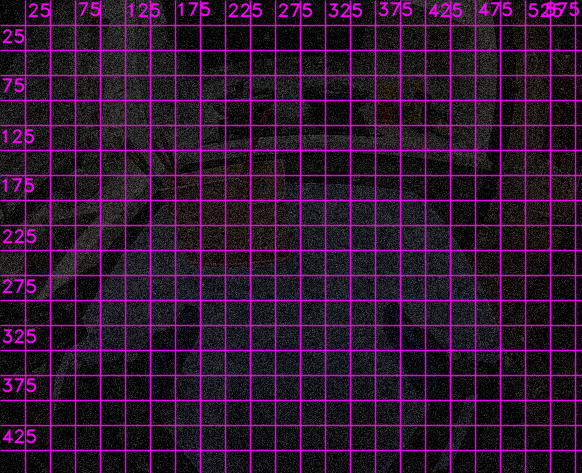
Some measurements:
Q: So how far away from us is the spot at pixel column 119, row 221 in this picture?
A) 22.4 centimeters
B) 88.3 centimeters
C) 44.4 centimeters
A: C
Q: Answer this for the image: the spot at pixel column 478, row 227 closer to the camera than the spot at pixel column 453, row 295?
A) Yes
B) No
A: B
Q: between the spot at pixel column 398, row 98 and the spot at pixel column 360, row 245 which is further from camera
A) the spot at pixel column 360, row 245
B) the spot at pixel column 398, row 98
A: B
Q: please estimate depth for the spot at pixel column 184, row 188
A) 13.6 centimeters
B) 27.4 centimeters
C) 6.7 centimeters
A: B
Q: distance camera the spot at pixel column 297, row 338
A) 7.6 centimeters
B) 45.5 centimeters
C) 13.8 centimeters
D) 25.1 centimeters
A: D
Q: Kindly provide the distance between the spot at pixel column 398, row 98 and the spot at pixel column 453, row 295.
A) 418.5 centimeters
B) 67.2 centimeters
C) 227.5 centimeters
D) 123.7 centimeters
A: D
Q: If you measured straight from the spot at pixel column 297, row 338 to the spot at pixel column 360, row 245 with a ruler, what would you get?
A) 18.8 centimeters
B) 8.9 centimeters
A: A
